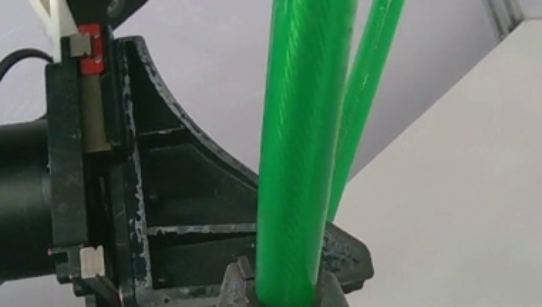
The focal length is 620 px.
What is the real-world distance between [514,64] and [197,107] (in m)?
0.381

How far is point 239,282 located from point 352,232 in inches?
20.58

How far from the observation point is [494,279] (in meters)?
0.479

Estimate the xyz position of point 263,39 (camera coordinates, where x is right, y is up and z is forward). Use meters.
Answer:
(-0.007, 0.127, 0.707)

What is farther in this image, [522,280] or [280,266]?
[522,280]

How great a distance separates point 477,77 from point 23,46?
1.681 ft

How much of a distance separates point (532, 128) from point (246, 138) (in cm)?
31.0

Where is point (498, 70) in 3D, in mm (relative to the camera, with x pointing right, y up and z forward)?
(278, 100, 747)

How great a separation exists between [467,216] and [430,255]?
0.175 ft

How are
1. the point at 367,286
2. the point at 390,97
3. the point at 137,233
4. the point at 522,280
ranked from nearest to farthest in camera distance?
the point at 137,233, the point at 522,280, the point at 367,286, the point at 390,97

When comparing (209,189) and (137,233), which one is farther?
(209,189)

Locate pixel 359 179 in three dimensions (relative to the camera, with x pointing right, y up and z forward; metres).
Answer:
(0.103, -0.032, 0.711)

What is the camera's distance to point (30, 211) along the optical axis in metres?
0.201

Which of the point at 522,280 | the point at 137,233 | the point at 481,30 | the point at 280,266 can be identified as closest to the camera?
the point at 280,266

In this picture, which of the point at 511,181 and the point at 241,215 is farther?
the point at 511,181

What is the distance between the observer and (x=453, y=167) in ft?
2.075

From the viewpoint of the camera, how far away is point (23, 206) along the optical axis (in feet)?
0.659

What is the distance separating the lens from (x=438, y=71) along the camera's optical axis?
32.88 inches

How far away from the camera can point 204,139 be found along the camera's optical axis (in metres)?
0.223

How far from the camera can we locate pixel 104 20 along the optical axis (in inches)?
10.33

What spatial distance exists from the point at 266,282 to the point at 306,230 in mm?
14

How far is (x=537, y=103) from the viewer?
25.55 inches

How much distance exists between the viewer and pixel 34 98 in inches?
23.77
